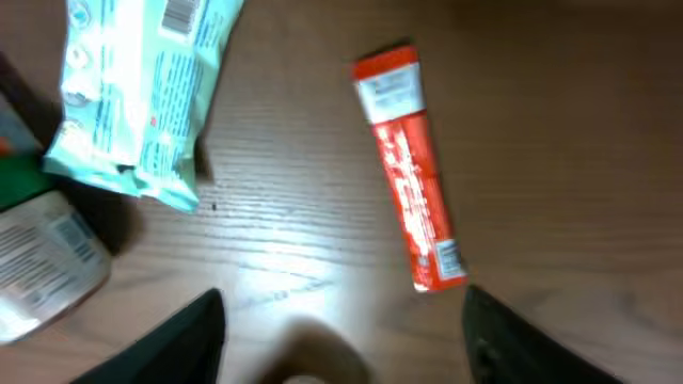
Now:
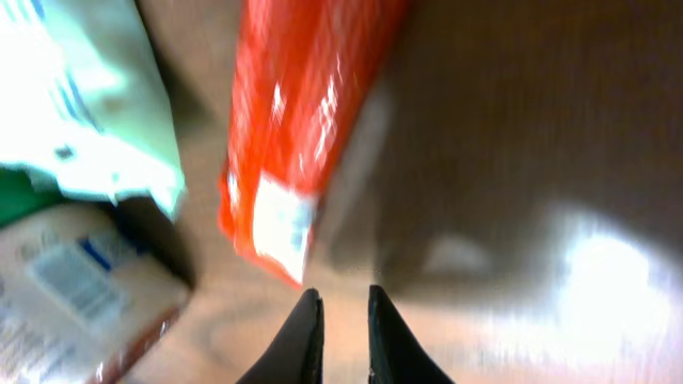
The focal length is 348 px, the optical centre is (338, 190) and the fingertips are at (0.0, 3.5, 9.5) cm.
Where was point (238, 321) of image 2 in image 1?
[134, 287]
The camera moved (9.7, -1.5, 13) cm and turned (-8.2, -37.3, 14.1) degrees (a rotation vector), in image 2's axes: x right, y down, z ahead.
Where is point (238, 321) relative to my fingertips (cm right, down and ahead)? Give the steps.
Same point in image 1: (134, 287)
Lens distortion: small
Without the rotation = (134, 287) rotated by (8.2, 37.3, -14.1) degrees = (400, 240)
Parallax in x = 400 - 238 = 162 px
Pixels from centre = 400 - 338 = 62 px
Depth = (focal length * move right - pixels from centre * move ahead) / parallax = (348 * 9.7 - 62 * 13) / 162 = (3375.6 - 806) / 162 = 2569.6 / 162 = 15.9 cm
Right of the camera = (x - centre x) * depth / focal length = (238 - 338) * 15.9 / 348 = -4.6 cm
Down from the camera = (y - centre y) * depth / focal length = (321 - 190) * 15.9 / 348 = 6.0 cm
From the fingertips = (right, down, depth) - fingertips = (-4.6, 6.0, 15.9) - (0.0, 3.5, 9.5) = (-4.6, 2.5, 6.4) cm
Between the fingers? no
